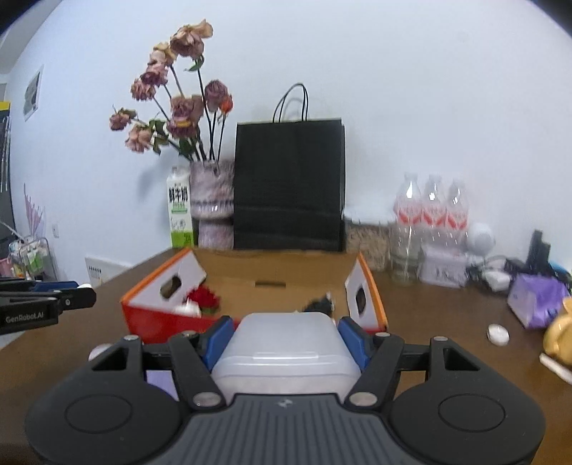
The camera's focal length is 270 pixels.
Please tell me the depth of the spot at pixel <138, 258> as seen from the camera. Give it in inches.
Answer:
37.4 in
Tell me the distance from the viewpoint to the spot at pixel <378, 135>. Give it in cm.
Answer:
56.6 cm
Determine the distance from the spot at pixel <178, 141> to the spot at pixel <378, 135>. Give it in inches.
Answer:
19.9 in
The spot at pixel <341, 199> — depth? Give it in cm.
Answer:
54.8 cm
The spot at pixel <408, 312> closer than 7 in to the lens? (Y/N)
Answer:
N
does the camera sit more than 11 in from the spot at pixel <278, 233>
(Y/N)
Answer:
Y
